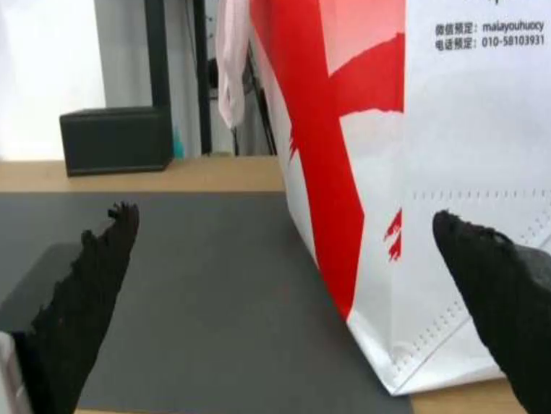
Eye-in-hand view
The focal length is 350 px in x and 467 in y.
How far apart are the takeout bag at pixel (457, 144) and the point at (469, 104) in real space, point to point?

about 0.018 m

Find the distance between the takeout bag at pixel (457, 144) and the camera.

about 0.209 m

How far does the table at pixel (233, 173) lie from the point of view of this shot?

about 0.699 m

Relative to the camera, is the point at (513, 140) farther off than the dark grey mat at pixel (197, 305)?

no

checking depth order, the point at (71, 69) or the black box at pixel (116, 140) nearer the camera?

the black box at pixel (116, 140)

